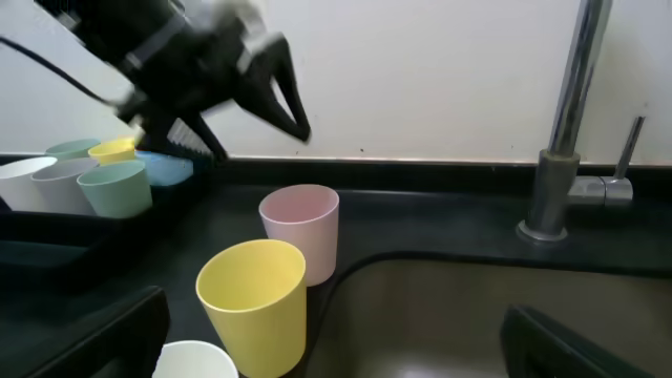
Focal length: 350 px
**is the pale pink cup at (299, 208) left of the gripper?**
Yes.

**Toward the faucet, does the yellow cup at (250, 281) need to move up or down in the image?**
Up.

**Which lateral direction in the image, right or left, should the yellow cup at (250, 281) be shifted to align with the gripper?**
Right.

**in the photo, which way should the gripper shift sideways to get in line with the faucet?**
Right.

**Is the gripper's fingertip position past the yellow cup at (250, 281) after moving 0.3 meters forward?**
Yes.

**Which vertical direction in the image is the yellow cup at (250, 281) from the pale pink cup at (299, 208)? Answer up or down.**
Down.

